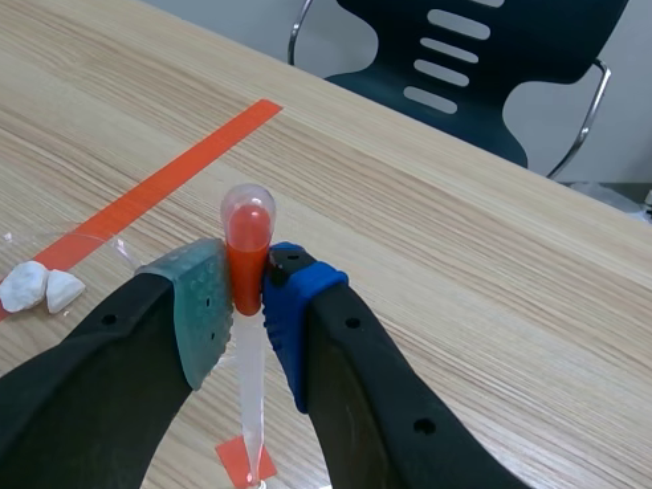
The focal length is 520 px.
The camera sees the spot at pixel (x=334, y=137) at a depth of 389 millimeters.
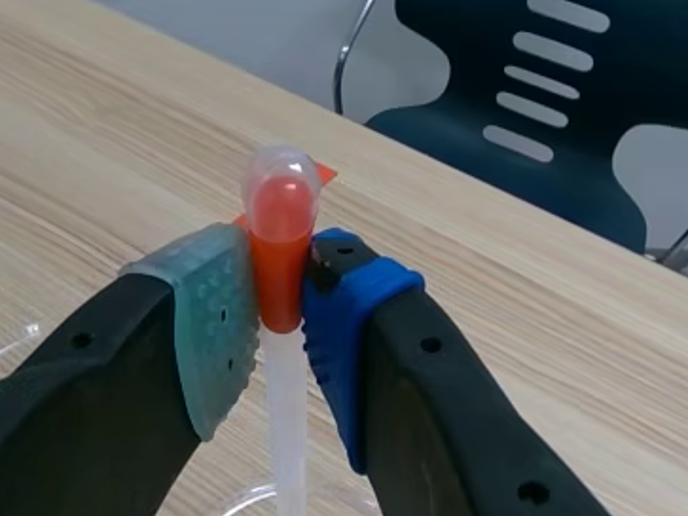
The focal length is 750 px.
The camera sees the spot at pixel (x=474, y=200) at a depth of 479 millimeters.
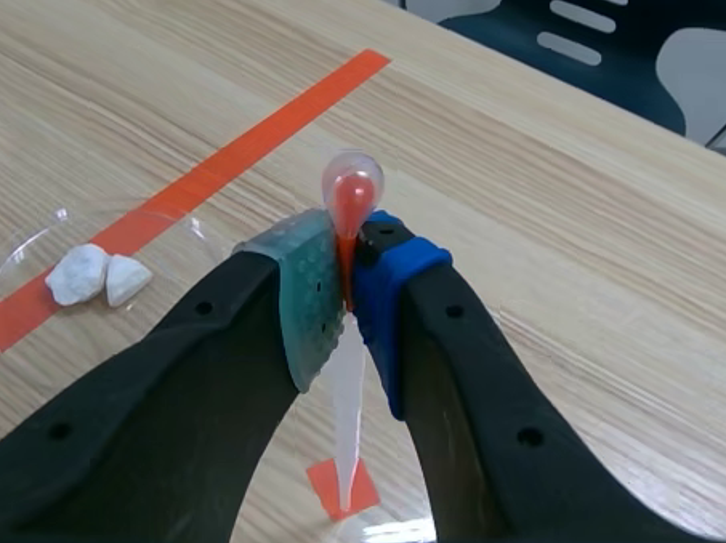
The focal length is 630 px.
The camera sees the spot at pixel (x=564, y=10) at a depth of 936 millimeters.
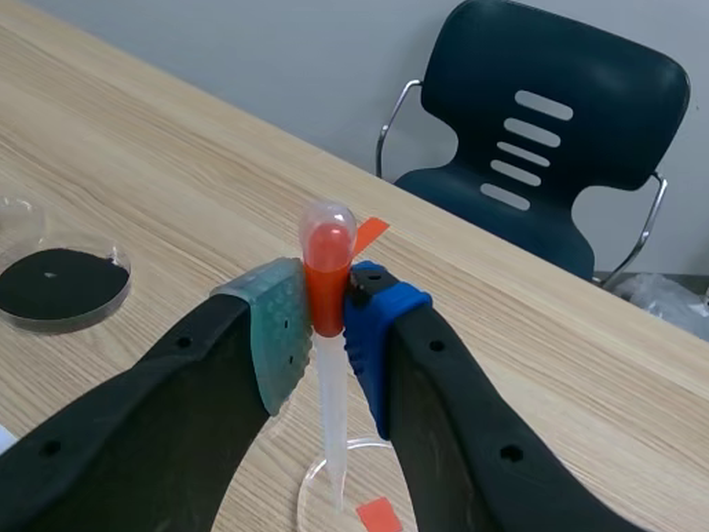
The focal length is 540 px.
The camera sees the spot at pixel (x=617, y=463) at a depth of 349 millimeters.
